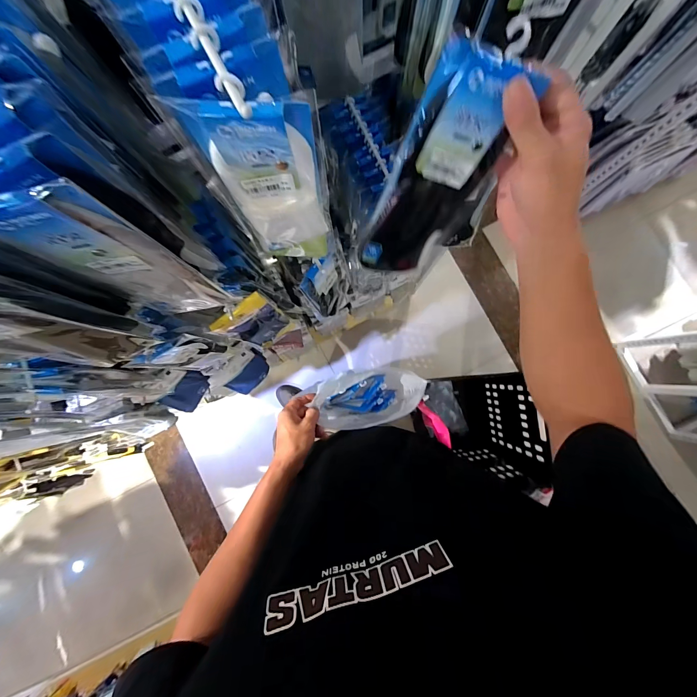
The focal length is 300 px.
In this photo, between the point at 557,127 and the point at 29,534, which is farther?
the point at 29,534

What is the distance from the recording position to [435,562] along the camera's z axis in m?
0.232

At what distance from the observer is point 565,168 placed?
9.56 inches

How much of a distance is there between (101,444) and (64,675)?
155.0 centimetres

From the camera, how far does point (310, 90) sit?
0.444m

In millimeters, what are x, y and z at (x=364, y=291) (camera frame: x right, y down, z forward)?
(49, -176, 926)

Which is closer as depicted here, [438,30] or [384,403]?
[438,30]

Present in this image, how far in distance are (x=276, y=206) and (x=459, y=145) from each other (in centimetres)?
17.8

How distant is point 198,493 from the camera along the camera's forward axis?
5.345 ft

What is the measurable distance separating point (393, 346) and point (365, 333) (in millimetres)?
163

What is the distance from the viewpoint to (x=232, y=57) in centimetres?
19.9

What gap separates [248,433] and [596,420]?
5.724 feet

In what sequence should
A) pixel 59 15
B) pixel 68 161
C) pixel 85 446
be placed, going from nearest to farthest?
pixel 68 161, pixel 59 15, pixel 85 446

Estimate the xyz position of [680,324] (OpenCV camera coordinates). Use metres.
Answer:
(1.923, -0.141, 1.736)

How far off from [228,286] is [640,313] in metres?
2.235

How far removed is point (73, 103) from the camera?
23.2 centimetres

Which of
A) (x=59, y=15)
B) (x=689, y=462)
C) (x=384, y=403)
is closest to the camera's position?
(x=59, y=15)

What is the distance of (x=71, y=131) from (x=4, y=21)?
8.9 centimetres

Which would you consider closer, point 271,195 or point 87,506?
point 271,195

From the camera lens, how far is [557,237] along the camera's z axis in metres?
0.259

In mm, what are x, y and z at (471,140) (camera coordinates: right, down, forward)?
(107, -182, 262)

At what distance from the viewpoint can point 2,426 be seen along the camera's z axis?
1.633ft

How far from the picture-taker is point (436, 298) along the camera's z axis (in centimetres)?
157.4
